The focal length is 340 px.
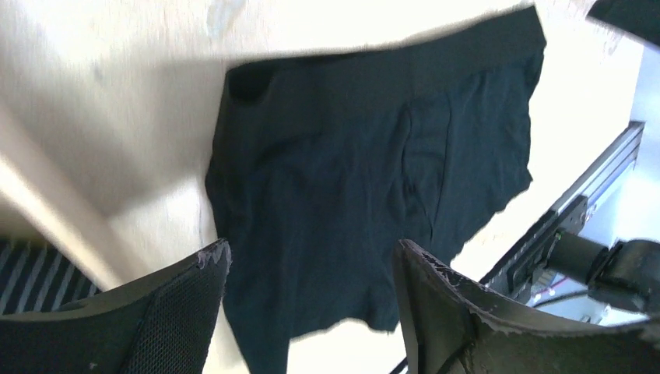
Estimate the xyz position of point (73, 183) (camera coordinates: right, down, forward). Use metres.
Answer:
(-0.116, -0.003, 0.147)

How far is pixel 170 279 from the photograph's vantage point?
9.4 centimetres

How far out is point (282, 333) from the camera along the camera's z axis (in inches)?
9.02

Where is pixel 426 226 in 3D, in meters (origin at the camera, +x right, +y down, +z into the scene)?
(0.082, 0.032, 0.297)

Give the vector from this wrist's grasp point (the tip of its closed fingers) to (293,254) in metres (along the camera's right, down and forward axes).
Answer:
(-0.020, 0.017, 0.074)

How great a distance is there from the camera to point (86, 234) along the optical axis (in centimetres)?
12.3

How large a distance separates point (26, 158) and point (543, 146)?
462 mm

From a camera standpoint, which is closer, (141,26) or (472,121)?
(141,26)

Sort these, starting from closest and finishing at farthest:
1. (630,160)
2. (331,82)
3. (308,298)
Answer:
1. (331,82)
2. (308,298)
3. (630,160)

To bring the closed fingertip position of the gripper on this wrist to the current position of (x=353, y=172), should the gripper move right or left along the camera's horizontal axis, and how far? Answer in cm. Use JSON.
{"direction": "right", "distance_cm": 2.1}

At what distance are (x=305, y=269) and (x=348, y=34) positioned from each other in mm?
156

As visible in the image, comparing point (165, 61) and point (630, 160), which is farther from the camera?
point (630, 160)

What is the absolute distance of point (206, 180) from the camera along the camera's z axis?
181 mm

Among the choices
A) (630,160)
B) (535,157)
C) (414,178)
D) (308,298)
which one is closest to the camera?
(308,298)

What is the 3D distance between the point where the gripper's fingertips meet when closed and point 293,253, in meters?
0.078

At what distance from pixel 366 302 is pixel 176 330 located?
21.1cm

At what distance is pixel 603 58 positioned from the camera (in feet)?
1.369

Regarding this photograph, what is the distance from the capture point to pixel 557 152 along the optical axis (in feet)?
1.413

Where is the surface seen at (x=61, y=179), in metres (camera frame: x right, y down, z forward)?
(-0.114, -0.004, 0.138)

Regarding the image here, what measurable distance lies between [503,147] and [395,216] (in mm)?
155

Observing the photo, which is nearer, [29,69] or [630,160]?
[29,69]

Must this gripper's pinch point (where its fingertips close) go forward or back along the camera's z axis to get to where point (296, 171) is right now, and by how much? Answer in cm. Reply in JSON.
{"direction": "forward", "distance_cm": 5.3}

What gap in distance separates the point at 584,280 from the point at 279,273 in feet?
1.436

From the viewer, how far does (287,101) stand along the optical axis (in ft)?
0.610

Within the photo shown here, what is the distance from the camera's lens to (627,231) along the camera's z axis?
2.282 feet

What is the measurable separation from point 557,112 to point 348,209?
31.9 cm

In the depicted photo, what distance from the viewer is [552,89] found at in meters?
0.369
